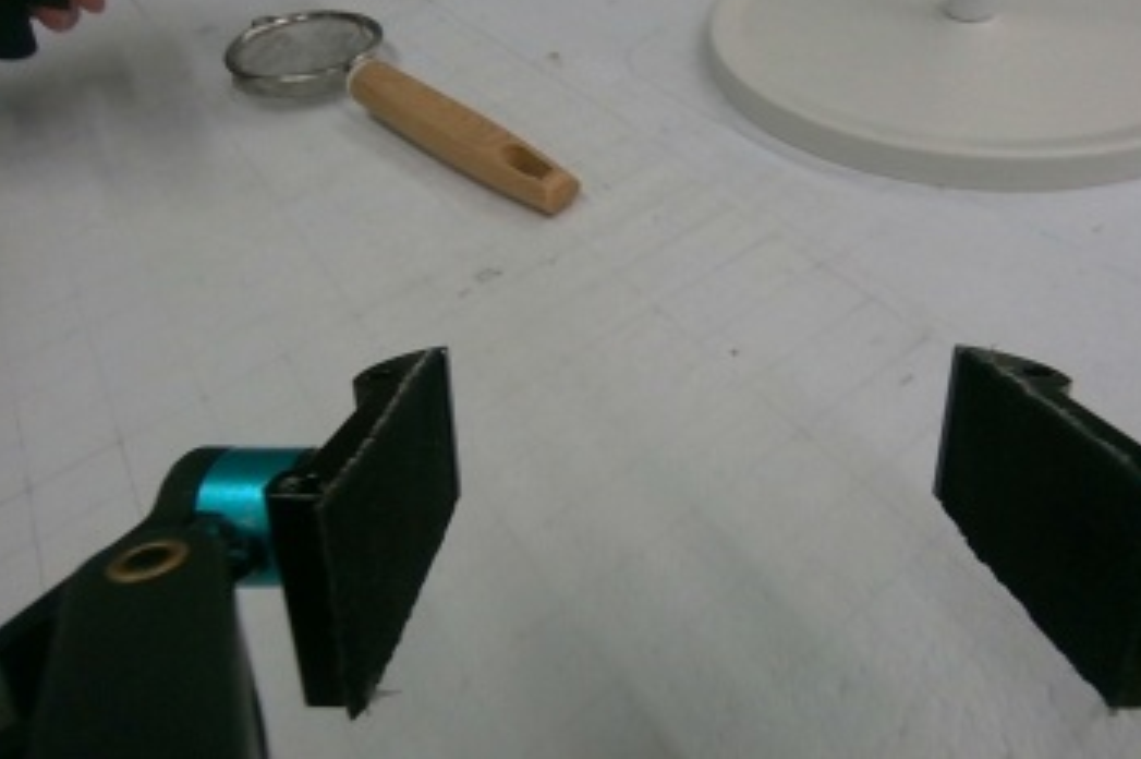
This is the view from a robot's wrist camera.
breadth of the handle located at (449,129) - 2 centimeters
nearer the camera, the handle located at (449,129) or the small strainer located at (305,53) - the handle
